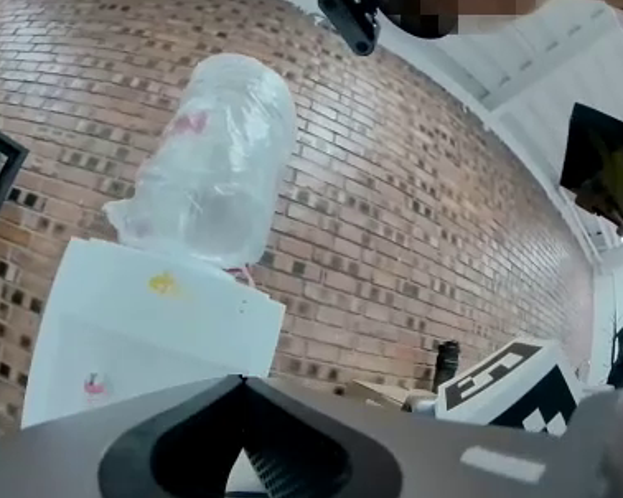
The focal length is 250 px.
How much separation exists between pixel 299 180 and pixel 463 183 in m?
0.973

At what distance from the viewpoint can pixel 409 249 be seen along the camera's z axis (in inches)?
39.39

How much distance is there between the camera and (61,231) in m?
0.473

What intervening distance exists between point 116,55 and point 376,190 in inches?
45.20

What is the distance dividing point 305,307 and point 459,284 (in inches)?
30.51

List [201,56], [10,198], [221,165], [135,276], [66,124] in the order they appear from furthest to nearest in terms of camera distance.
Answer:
1. [201,56]
2. [66,124]
3. [10,198]
4. [221,165]
5. [135,276]

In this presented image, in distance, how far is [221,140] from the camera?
0.360m

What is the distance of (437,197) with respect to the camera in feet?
3.776

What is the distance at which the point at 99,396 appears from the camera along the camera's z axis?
0.186 meters

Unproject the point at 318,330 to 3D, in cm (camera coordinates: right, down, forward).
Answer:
(3.0, 25.3, 76.7)

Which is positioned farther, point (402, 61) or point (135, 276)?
point (402, 61)

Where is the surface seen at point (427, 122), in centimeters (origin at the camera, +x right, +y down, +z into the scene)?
(63.9, -65.6, 126.7)

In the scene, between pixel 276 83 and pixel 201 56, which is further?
pixel 201 56

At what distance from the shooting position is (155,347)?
228 millimetres

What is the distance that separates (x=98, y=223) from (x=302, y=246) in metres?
0.625

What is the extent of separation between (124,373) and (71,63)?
1154mm

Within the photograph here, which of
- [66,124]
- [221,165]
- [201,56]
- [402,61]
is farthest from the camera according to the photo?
[402,61]

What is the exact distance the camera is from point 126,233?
0.971 ft

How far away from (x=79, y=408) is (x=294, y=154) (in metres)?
0.880

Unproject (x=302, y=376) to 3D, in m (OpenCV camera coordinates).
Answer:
(-0.013, 0.390, 0.717)

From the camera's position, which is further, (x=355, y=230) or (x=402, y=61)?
(x=402, y=61)

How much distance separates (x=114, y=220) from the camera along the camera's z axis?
0.287m

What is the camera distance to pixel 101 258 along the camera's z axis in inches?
8.63
